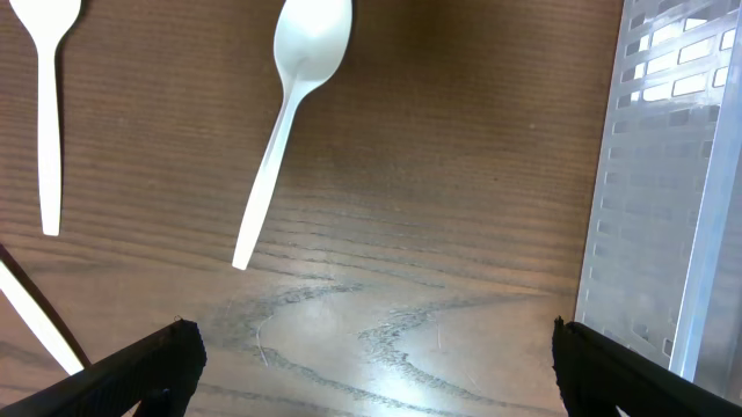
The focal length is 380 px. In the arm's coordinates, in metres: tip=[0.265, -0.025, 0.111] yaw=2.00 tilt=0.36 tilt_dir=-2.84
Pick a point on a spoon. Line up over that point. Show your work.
Spoon: at (313, 28)
Where the gripper would land: (362, 245)
Offset right in the image: about -0.026 m
Offset up in the image: about 0.118 m
Image right, in the arm's axes = (cos(yaw), sin(yaw)) = (cos(2.00), sin(2.00)) = (-0.416, 0.909)
Image up, in the arm's axes = (-sin(yaw), cos(yaw)) = (-0.909, -0.416)
Move = offset right * image right + offset up * image up = -0.026 * (-0.416, 0.909) + 0.118 * (-0.909, -0.416) = (-0.096, -0.073) m
Target = tip + move = (0.265, -0.025) + (-0.096, -0.073) = (0.169, -0.098) m
Distance to move = sqrt((-0.096)^2 + (-0.073)^2) = 0.121 m
Lined up before moving (within 0.02 m)? 0.121 >= 0.02, so no
